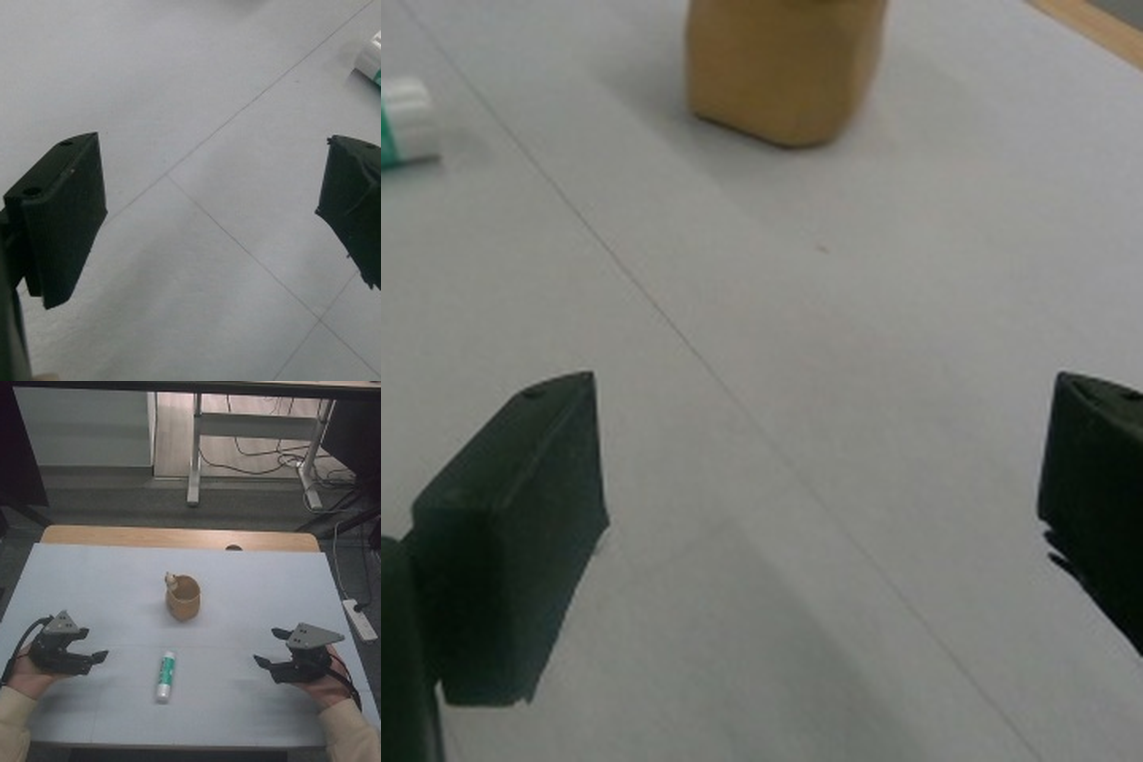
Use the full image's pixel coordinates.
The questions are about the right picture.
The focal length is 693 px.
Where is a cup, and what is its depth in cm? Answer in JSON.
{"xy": [782, 65], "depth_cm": 23.7}
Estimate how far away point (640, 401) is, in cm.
18.4
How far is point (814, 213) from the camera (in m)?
0.243
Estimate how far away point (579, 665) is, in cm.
14.2
